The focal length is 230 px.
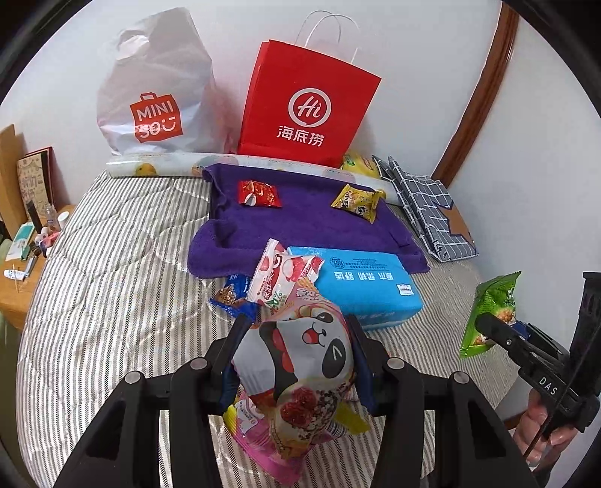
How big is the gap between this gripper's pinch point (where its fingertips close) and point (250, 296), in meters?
0.11

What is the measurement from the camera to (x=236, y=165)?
36.4 centimetres

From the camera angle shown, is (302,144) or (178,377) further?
(302,144)

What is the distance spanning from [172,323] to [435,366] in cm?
32.9

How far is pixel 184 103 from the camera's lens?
277 mm

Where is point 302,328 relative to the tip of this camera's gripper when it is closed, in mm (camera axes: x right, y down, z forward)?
(3, -9, -45)

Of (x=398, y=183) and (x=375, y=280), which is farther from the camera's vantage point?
(x=398, y=183)

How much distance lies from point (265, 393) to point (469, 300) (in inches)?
19.17

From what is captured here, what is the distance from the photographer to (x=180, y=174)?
35.1cm

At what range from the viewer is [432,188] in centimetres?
59.1

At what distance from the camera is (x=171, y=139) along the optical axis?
1.043ft

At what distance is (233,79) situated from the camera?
379mm

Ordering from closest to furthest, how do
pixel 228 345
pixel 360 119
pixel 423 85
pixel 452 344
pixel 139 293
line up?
pixel 228 345
pixel 139 293
pixel 452 344
pixel 360 119
pixel 423 85

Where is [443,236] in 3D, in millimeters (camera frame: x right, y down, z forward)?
(346, -57, 465)

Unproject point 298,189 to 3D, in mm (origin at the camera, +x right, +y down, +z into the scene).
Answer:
(4, -133, 419)

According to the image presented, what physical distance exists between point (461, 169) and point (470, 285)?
46.8 cm

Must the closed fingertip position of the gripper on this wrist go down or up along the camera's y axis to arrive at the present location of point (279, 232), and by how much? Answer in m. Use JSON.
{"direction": "up", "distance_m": 0.075}

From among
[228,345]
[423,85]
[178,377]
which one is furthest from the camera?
[423,85]

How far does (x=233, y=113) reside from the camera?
43.9 cm

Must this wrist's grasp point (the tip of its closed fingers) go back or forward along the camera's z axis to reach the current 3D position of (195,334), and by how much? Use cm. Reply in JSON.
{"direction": "forward", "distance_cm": 7.1}

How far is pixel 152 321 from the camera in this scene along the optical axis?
0.19 m

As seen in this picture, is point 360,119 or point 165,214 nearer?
point 165,214

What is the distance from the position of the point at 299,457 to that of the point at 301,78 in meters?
0.48

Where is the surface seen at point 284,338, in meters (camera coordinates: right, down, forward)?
(-0.004, 0.029, 0.082)

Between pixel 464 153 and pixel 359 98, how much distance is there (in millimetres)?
517

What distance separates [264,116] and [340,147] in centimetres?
17.5

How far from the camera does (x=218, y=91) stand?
391 millimetres
